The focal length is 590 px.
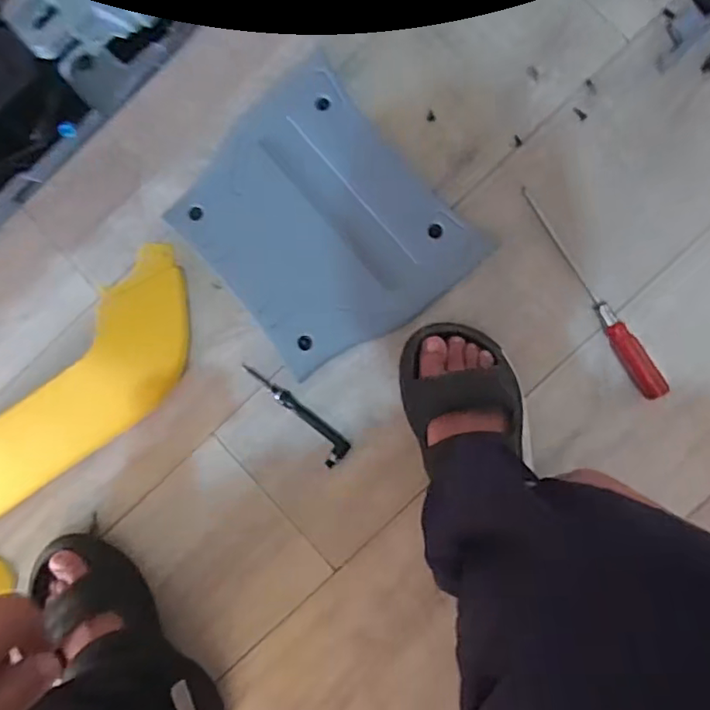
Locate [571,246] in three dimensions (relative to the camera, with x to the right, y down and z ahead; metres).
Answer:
(0.230, -0.115, 0.623)

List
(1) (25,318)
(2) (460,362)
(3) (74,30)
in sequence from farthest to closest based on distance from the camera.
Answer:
(1) (25,318) → (2) (460,362) → (3) (74,30)

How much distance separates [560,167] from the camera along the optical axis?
62.3 centimetres

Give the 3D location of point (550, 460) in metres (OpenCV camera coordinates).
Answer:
(0.203, 0.110, 0.609)

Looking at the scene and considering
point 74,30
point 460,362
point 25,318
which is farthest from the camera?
point 25,318

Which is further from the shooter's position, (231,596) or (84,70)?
(231,596)

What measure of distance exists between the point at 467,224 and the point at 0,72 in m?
0.426

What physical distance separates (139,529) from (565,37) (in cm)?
69.7

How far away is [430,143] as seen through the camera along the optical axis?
0.630 meters

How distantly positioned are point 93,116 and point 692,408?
23.89 inches

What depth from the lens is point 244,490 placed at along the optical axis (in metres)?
0.636

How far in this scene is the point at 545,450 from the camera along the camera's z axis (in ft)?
2.002

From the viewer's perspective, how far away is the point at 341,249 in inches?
24.18

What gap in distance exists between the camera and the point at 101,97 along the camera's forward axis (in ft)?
1.345

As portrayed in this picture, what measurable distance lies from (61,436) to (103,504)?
87 millimetres

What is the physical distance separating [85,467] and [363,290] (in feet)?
1.168

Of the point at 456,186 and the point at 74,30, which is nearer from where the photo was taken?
the point at 74,30

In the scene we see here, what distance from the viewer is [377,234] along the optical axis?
61.1cm

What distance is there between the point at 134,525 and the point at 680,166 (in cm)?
70.1

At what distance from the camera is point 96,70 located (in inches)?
15.58

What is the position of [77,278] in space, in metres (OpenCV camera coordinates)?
(-0.310, -0.085, 0.656)

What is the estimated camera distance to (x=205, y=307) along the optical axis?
2.105ft

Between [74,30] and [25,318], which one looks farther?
[25,318]
